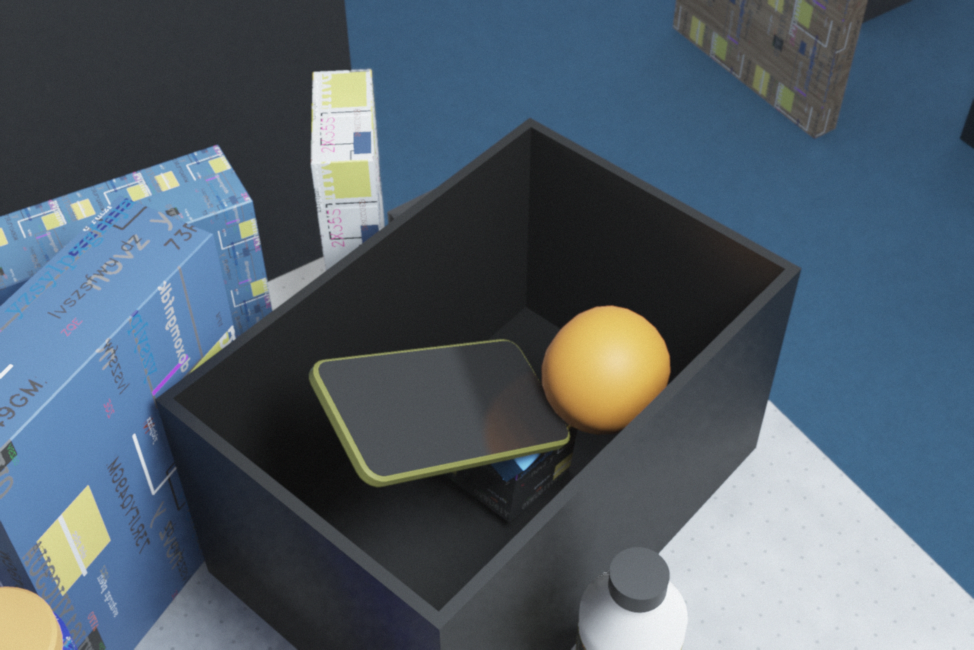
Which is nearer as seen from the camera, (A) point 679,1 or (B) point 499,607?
(B) point 499,607

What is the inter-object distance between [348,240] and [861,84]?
2.009m

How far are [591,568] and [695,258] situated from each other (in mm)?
198

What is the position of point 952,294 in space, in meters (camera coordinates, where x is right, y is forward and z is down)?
(0.789, 2.236, -0.052)

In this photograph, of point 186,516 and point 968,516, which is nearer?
point 186,516

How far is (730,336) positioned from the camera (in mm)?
707

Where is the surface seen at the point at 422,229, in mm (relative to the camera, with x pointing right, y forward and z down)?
(-38, 786, -57)

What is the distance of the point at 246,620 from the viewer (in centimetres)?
78.5

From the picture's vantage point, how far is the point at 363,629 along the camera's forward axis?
26.22 inches

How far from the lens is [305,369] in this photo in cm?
76.4

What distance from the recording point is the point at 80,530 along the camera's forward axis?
0.674 meters

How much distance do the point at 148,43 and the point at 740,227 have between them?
1399 millimetres

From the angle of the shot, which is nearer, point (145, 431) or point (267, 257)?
point (145, 431)

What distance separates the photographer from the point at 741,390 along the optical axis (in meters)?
0.773

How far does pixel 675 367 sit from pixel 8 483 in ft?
1.423

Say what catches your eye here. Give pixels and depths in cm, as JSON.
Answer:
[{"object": "phone", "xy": [436, 409], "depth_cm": 71.2}]

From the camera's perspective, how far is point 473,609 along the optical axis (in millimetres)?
613

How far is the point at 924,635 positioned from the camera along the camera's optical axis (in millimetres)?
777
